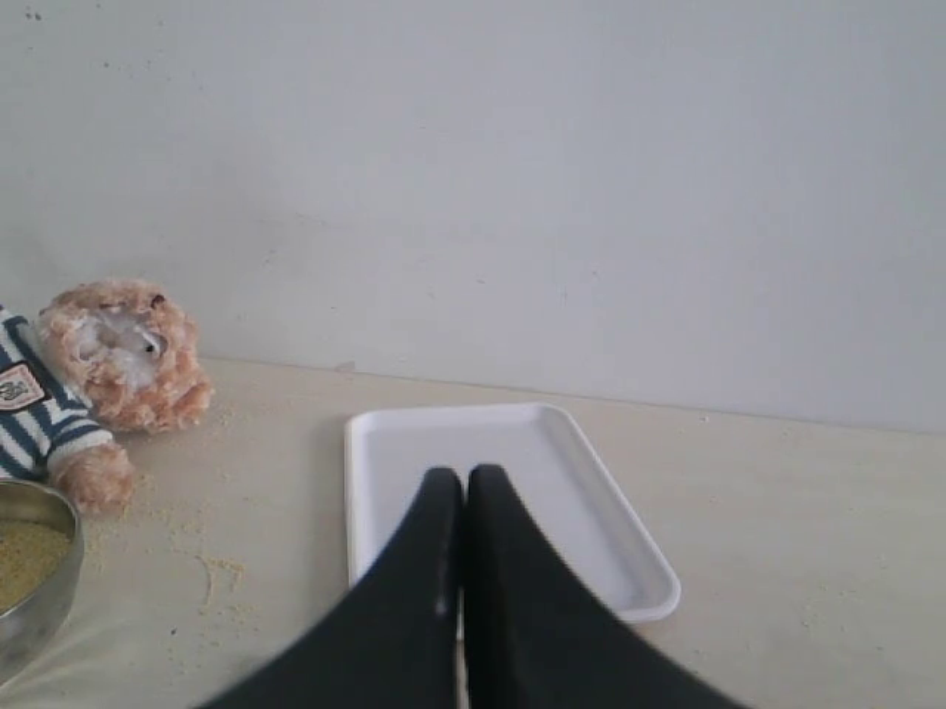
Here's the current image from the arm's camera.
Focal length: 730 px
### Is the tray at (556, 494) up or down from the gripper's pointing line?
down

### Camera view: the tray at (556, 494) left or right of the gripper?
right

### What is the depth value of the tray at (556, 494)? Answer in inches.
21.5 inches

